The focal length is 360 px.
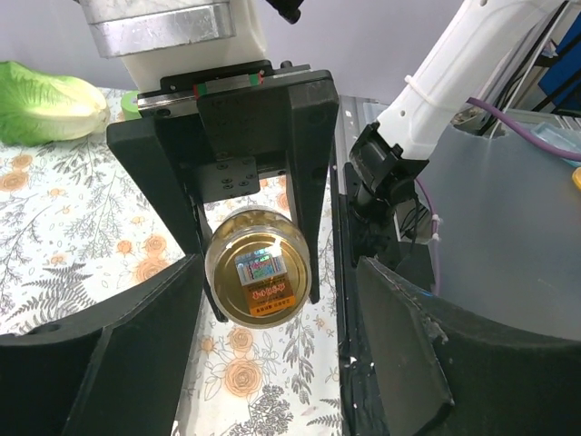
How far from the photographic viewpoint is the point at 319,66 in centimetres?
66.6

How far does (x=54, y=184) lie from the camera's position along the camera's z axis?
1.685 feet

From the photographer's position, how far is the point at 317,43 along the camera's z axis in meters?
0.630

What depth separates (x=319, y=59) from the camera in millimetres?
655

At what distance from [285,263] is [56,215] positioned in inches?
18.31

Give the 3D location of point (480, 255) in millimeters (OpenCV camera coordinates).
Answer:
(292, 51, 522)

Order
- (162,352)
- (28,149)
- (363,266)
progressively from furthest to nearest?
(28,149) → (363,266) → (162,352)

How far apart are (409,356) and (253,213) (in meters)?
0.118

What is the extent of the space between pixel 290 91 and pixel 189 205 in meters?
0.075

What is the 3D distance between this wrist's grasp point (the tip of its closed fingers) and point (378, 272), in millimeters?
44

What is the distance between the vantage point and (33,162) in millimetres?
534

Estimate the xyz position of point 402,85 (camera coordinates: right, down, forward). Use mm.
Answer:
(233, -265, 693)

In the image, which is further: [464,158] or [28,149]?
[464,158]

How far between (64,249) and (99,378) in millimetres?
461

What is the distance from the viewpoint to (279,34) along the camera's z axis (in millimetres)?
619

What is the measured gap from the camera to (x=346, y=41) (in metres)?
0.626

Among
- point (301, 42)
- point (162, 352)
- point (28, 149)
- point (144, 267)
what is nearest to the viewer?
point (162, 352)

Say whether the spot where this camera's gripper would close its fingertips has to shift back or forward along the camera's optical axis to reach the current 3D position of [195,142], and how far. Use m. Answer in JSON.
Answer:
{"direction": "forward", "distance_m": 0.030}

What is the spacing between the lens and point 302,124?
15.7 centimetres

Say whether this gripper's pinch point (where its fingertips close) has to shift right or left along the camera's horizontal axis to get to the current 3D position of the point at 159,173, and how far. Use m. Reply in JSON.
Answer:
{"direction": "left", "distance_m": 0.055}

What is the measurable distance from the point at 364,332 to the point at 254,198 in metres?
0.245

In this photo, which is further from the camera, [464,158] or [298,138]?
[464,158]

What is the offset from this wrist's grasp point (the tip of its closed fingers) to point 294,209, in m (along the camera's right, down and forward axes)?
(0.007, -0.024, 0.045)

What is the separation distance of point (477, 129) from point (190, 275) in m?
0.736

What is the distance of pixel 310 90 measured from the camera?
152 millimetres

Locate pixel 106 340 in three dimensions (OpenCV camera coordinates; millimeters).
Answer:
(-34, 23, 69)

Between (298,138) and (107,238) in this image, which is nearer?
(298,138)
